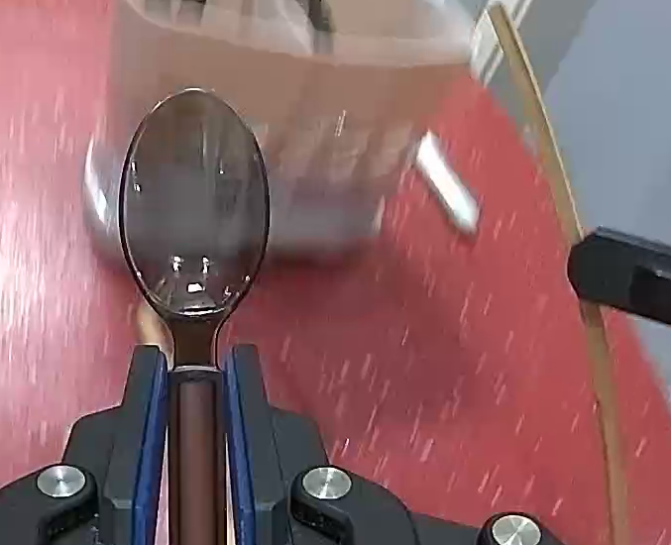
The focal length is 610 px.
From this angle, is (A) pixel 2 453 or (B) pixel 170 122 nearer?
(B) pixel 170 122

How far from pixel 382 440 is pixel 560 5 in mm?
435

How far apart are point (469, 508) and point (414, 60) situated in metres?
0.193

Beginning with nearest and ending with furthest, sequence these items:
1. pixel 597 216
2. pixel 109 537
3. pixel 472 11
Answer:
pixel 109 537 < pixel 472 11 < pixel 597 216

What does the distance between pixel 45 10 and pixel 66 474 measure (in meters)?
0.413

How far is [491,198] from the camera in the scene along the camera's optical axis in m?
0.418

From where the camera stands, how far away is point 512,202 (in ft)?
1.392

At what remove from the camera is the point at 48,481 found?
74 mm

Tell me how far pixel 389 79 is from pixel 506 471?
0.189 metres

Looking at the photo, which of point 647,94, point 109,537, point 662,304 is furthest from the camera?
point 647,94

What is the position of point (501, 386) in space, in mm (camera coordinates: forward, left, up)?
(313, -89, -61)

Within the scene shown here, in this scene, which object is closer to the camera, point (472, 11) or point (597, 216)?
point (472, 11)

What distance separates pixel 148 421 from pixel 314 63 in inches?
6.13

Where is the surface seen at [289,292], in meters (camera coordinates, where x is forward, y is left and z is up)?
(0.300, 0.022, -0.010)

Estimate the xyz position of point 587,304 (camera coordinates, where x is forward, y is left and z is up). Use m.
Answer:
(0.169, -0.074, -0.011)

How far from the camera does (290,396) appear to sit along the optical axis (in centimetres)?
26.4

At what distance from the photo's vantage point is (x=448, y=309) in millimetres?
334

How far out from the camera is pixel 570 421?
316 mm

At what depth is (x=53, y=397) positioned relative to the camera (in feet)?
0.718

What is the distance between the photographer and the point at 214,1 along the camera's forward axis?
0.241 metres

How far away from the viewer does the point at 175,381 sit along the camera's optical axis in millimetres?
113

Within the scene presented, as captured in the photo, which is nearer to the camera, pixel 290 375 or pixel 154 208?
pixel 154 208
